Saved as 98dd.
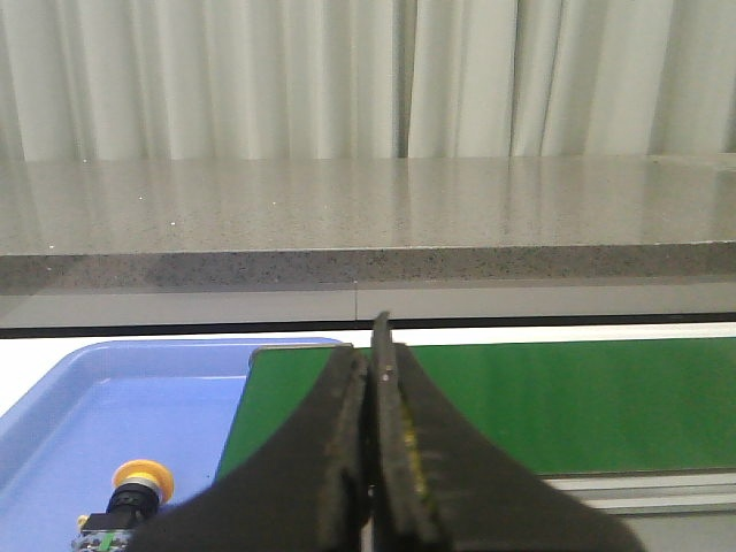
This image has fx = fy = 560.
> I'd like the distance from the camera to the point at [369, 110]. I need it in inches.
46.8
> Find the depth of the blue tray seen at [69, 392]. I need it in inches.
19.1
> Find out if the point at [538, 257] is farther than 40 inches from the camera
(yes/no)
no
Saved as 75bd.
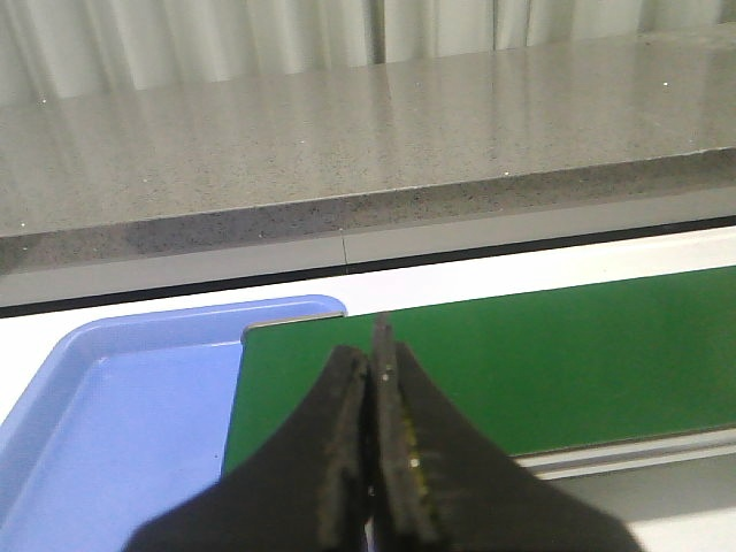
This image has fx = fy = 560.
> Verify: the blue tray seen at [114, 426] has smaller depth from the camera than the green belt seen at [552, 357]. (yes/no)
no
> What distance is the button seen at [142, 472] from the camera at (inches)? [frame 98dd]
14.4
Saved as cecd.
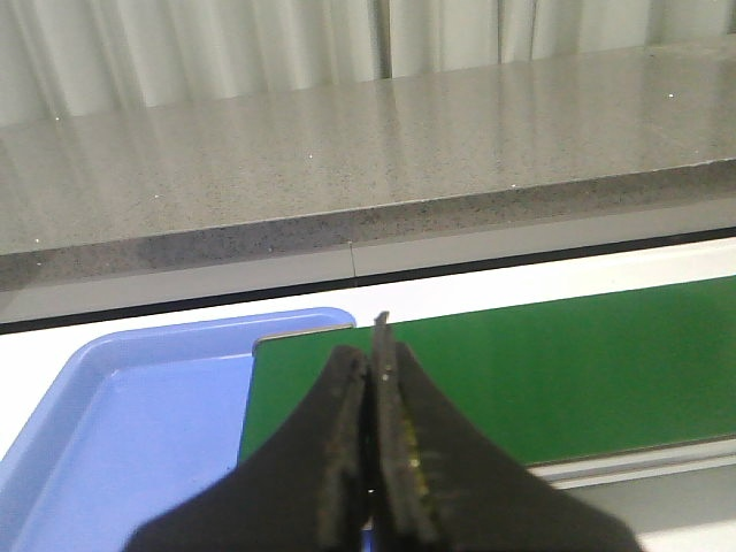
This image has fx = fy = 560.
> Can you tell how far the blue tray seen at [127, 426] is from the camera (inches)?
18.5
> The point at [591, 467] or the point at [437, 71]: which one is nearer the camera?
point at [591, 467]
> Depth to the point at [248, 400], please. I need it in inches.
15.1
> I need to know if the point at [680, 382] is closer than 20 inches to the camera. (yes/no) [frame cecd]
yes
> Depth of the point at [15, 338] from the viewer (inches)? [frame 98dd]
24.3
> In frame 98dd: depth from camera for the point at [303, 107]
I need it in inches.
46.5
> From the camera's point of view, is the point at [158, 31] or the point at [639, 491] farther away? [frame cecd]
point at [158, 31]
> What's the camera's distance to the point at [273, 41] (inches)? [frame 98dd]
44.6
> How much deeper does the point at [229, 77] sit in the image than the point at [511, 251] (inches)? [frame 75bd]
20.1
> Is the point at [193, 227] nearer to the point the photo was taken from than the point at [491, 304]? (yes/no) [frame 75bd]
no
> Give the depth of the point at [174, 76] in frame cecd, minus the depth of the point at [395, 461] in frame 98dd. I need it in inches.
41.5
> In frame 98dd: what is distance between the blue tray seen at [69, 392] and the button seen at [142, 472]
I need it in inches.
6.4
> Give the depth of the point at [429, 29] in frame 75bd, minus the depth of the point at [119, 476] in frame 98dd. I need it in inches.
30.4
